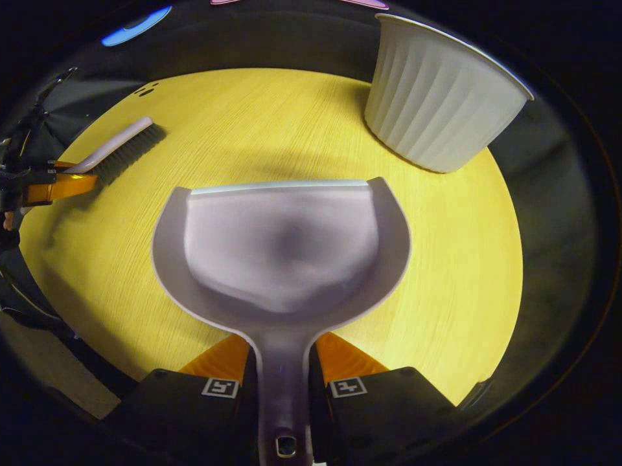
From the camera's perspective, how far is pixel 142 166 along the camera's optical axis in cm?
18.5

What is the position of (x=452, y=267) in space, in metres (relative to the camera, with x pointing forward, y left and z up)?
(0.177, -0.150, -0.039)

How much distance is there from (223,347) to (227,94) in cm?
40.0

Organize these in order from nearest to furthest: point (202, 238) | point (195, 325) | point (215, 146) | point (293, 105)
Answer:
point (195, 325), point (202, 238), point (215, 146), point (293, 105)

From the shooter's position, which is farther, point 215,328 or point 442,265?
point 442,265

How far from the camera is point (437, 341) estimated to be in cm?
14.6

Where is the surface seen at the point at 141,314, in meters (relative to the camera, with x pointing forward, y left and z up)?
(0.122, 0.145, -0.082)

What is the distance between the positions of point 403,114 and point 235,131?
0.654ft

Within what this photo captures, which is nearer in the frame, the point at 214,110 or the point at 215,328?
the point at 215,328

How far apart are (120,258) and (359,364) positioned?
22.5 cm

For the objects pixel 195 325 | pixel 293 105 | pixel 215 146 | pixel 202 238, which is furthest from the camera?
pixel 293 105

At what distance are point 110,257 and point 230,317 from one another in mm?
153

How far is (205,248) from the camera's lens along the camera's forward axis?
158mm

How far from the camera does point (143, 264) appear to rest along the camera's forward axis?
0.463 feet

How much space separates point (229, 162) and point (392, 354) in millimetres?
266

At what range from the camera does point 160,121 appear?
0.742 ft

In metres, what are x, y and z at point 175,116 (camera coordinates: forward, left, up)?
(0.230, 0.208, 0.220)

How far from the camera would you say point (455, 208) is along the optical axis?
0.21 meters

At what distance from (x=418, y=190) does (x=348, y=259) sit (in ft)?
0.42

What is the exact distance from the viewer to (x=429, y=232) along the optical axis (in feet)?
0.62

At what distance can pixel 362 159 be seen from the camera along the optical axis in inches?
8.53

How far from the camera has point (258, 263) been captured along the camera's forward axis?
0.523 ft

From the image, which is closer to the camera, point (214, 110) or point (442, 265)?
point (442, 265)
